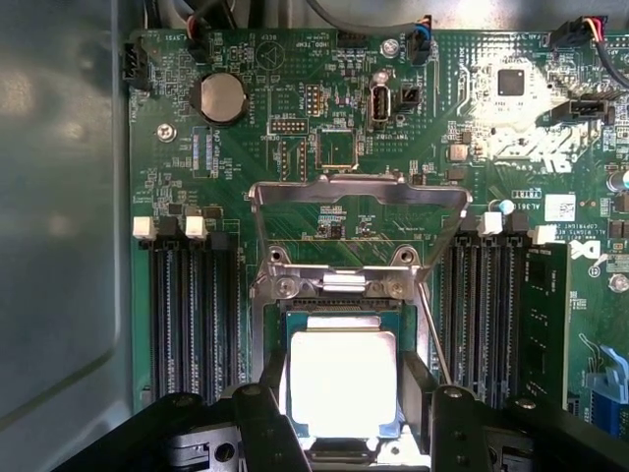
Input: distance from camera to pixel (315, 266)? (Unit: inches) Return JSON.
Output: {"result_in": 6.4}
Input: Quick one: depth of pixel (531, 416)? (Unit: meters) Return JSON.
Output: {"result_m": 0.091}
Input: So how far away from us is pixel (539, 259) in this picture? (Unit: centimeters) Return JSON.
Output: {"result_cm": 15.1}
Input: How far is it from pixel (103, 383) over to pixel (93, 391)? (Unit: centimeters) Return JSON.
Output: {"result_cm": 0.7}
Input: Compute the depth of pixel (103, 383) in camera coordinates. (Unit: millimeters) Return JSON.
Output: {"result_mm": 152}
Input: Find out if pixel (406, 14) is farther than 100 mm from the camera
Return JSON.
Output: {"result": true}
